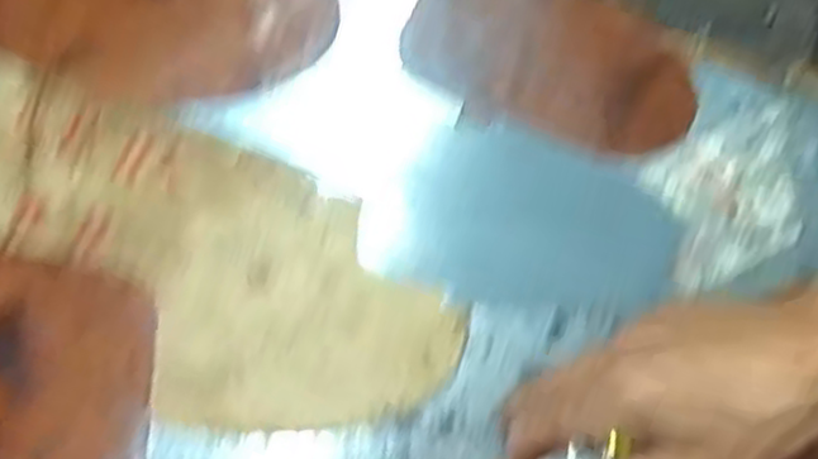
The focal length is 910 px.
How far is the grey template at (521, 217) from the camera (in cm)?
49.3
